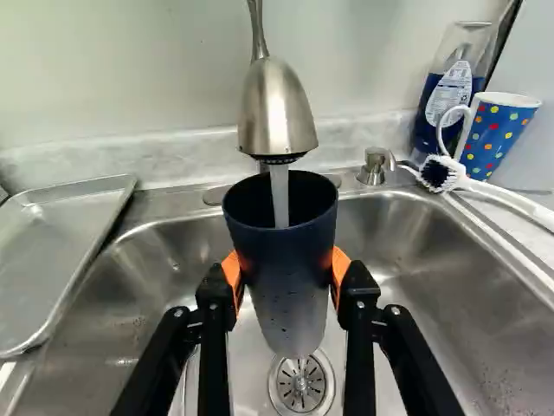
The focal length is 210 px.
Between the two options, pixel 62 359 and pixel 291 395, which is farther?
pixel 291 395

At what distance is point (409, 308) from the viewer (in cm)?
40.7

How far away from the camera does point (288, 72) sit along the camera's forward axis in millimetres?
135

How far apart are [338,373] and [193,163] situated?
18.52 inches

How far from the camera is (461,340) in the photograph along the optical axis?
32.5cm

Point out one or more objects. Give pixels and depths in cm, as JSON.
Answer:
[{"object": "faucet", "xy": [275, 107], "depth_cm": 12.0}, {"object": "bottle", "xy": [449, 96], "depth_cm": 36.0}, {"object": "small metal pump", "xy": [374, 167], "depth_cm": 38.6}, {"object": "drain", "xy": [302, 394], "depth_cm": 33.4}, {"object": "sink", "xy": [459, 303], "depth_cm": 32.6}, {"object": "white brush", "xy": [439, 176], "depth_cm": 34.7}]

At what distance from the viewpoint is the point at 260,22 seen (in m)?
0.240

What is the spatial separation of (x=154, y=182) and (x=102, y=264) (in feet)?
0.630

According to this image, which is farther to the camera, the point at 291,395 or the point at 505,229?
the point at 291,395

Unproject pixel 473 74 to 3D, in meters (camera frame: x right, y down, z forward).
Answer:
(0.314, -0.238, 0.335)

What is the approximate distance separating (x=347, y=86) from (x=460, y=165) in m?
0.245

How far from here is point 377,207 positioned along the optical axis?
1.285 feet

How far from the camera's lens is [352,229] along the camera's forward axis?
0.411 metres

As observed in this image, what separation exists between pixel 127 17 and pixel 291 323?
0.454m

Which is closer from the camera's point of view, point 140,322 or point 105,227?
point 105,227

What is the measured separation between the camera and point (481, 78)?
1.113 feet

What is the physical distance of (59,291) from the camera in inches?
9.07

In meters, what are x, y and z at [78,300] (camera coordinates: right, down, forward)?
(-0.245, 0.099, 0.238)
